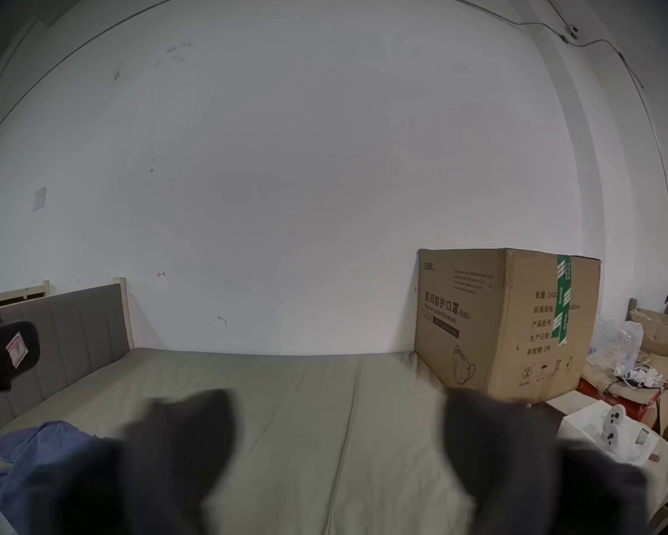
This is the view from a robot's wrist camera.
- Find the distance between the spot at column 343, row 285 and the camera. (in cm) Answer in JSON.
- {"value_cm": 110.5}
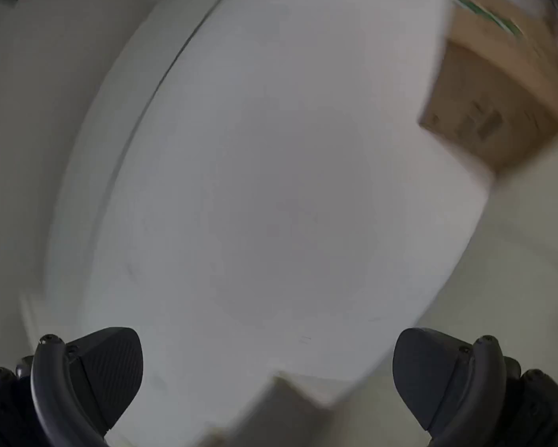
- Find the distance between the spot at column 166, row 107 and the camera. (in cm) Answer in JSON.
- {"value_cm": 159.5}
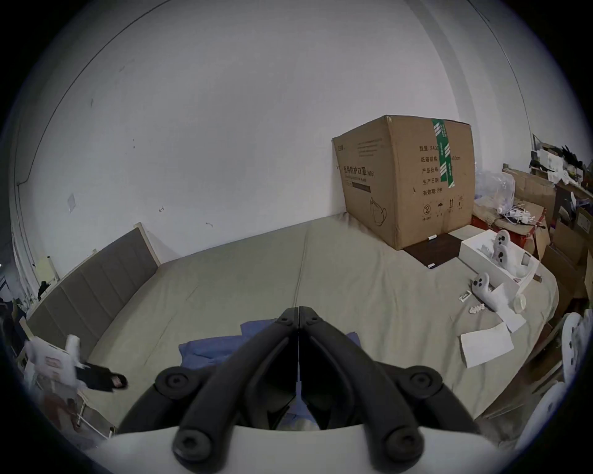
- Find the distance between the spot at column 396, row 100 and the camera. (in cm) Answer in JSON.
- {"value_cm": 86.2}
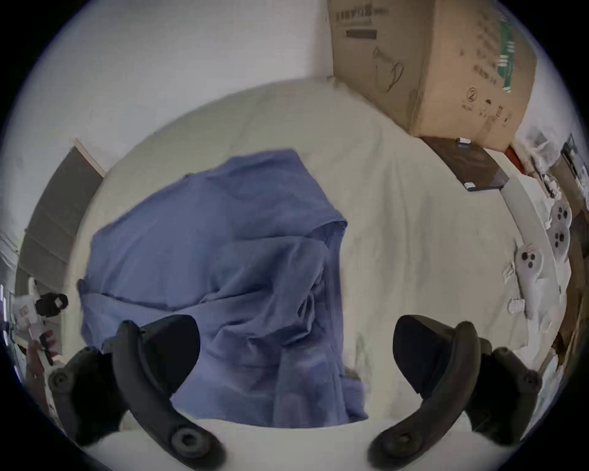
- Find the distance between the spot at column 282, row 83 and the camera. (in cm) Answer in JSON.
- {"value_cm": 53.2}
